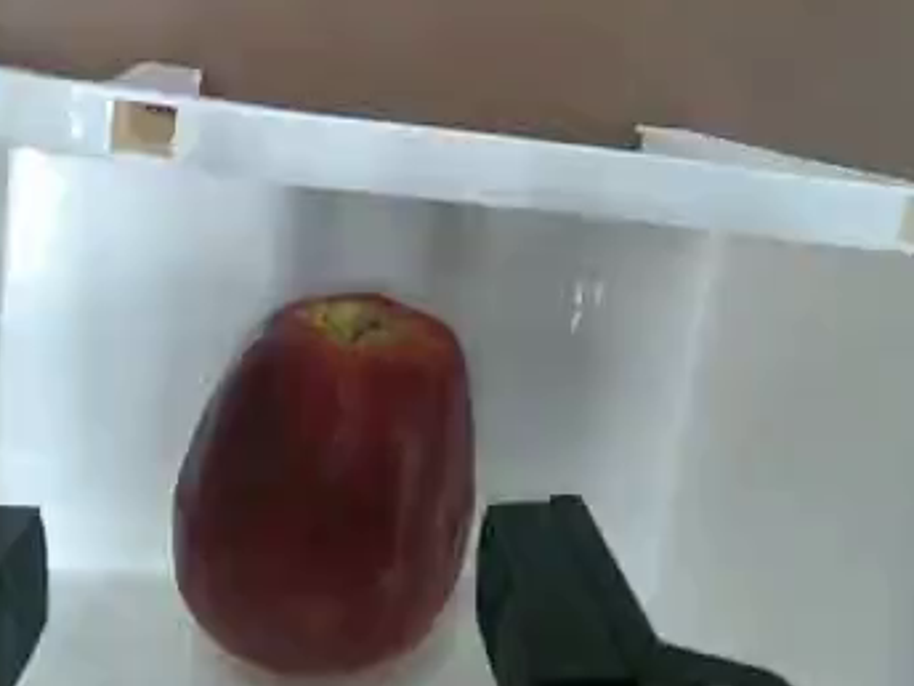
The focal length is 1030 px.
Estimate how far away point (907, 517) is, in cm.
21.0
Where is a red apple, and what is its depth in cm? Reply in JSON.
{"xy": [322, 498], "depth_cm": 22.1}
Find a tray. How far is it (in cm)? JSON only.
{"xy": [790, 365], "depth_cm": 25.3}
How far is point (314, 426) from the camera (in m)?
0.223
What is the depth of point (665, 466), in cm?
29.8
